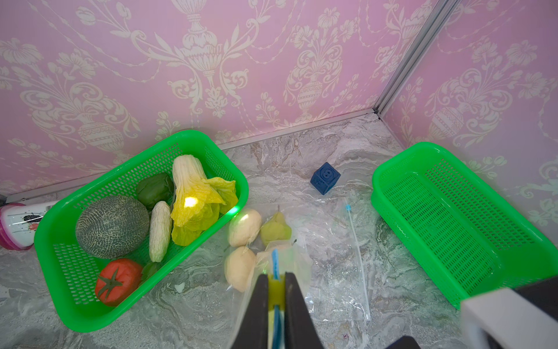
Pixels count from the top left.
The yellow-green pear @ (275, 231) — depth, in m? 0.441 m
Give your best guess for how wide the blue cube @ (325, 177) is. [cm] 7.3 cm
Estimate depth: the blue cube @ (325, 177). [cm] 52.6 cm
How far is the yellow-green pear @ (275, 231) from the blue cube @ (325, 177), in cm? 19.3 cm
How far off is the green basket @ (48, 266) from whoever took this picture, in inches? 13.7 in
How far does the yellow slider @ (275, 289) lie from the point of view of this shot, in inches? 3.5 in
